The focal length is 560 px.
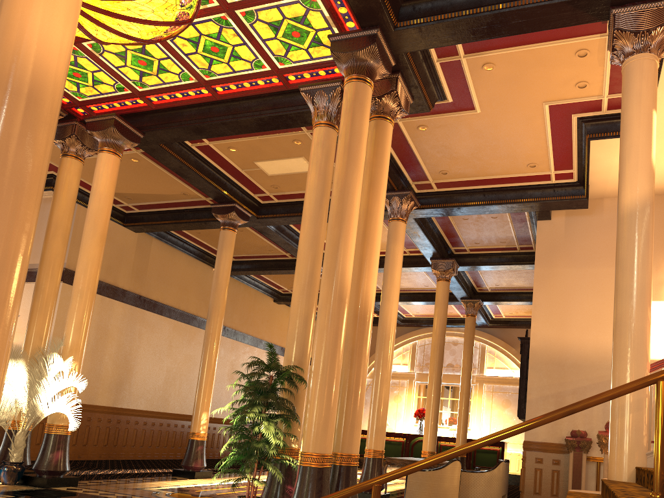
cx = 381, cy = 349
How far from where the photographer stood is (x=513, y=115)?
8.69m

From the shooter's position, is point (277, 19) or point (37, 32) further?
point (277, 19)

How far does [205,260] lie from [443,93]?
35.5 ft

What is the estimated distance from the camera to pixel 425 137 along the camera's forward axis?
9.54m

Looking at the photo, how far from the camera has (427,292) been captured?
63.3ft

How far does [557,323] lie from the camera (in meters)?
11.3

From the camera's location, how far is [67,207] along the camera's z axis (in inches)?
370

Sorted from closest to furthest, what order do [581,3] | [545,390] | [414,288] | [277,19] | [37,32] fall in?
1. [37,32]
2. [581,3]
3. [277,19]
4. [545,390]
5. [414,288]

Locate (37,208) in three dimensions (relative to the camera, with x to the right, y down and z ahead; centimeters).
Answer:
(-171, -70, 282)

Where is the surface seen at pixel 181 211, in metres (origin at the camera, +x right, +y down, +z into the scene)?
(-4.78, -3.37, 13.72)

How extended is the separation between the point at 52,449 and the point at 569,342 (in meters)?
9.20

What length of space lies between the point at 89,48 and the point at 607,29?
22.7 feet

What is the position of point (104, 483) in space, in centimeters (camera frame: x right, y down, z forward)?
(-450, 223, 937)

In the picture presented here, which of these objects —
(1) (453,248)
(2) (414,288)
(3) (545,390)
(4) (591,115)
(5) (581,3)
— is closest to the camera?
(5) (581,3)

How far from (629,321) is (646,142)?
1899 millimetres

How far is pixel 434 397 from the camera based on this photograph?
14.3 metres

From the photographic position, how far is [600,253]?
1125 centimetres

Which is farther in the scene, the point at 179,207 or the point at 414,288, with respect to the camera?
the point at 414,288

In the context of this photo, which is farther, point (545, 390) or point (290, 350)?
point (545, 390)

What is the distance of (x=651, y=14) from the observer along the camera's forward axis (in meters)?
5.90

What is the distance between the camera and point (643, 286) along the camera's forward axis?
5584mm

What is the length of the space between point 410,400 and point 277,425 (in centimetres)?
1690

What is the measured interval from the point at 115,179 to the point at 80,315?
7.67 feet
